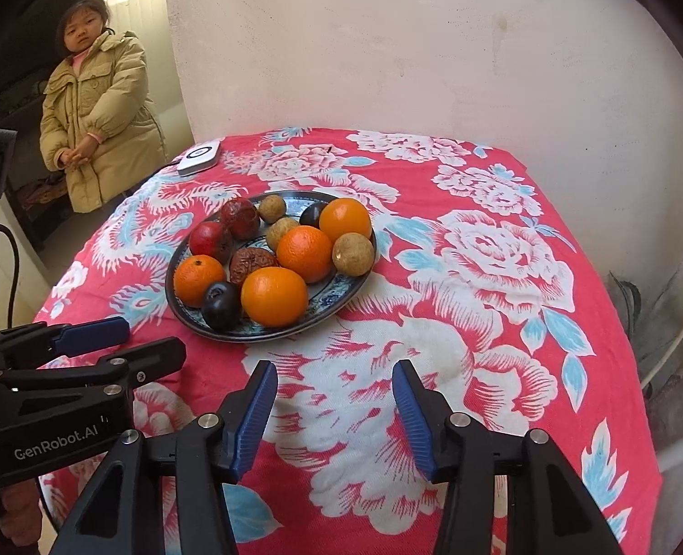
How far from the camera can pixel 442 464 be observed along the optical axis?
6.0 cm

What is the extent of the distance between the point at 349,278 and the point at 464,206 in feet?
0.491

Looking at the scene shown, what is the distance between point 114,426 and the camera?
59 millimetres

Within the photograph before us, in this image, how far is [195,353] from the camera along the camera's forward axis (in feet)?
0.472

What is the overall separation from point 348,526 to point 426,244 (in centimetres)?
18.4

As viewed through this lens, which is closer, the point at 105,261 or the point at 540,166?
the point at 105,261

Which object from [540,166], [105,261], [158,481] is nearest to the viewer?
[158,481]

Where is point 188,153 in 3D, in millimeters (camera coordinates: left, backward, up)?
(241, -365, 202)

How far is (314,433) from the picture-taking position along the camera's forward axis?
113mm

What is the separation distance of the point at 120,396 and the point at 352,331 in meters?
0.118

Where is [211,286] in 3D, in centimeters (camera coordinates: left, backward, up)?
(7.2, -14.3, -0.4)

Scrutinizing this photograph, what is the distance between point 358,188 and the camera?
268 mm

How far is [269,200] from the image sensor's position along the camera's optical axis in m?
0.208

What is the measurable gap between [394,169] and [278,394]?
0.266 meters

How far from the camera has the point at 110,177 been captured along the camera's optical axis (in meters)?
0.555

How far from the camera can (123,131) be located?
1.695 ft

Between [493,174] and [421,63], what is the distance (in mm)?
194

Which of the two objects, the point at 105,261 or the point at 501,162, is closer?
the point at 105,261

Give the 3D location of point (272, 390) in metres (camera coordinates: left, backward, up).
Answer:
(0.029, -0.109, -0.047)

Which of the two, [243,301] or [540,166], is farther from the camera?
[540,166]

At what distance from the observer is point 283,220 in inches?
7.04

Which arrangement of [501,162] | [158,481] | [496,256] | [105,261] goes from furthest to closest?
[501,162] → [105,261] → [496,256] → [158,481]

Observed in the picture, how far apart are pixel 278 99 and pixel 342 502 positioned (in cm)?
48.5
